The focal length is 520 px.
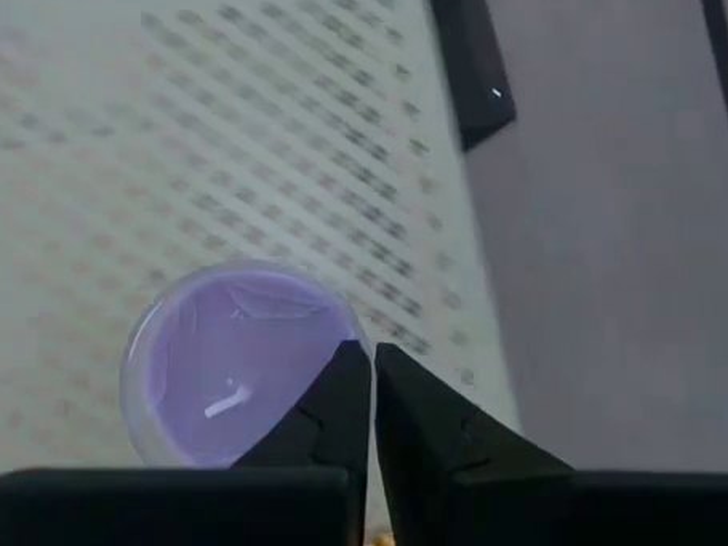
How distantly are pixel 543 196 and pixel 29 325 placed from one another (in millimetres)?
1237

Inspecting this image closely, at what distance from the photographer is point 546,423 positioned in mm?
1240

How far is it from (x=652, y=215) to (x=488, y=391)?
4.338 ft

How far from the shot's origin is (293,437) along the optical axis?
0.065m

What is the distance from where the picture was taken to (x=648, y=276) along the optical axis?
4.375ft

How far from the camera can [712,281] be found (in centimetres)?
137.8

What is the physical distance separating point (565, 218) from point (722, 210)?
44.4 centimetres

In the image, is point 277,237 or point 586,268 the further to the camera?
point 586,268

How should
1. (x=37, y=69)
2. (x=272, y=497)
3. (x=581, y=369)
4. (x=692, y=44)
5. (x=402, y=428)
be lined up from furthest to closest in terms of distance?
(x=692, y=44)
(x=581, y=369)
(x=37, y=69)
(x=402, y=428)
(x=272, y=497)

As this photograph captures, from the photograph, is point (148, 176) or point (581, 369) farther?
point (581, 369)

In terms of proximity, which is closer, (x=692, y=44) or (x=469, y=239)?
(x=469, y=239)

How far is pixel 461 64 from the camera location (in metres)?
0.830

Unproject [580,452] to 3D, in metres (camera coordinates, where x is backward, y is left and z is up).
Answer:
(-1.264, -0.505, -0.422)

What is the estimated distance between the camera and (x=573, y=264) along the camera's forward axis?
1284mm

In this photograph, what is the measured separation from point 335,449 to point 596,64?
1.495 metres

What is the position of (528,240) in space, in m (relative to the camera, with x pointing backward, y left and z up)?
(-1.257, -0.383, 0.075)

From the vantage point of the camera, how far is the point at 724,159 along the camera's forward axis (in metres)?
1.407

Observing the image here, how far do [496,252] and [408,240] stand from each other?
1.064 metres

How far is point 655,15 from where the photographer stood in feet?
4.548

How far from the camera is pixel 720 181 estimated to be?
140.0cm

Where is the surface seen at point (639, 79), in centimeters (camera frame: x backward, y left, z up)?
(-136.1, -68.7, 48.6)

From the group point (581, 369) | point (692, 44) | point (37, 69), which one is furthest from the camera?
point (692, 44)

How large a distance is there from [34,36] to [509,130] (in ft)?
3.947
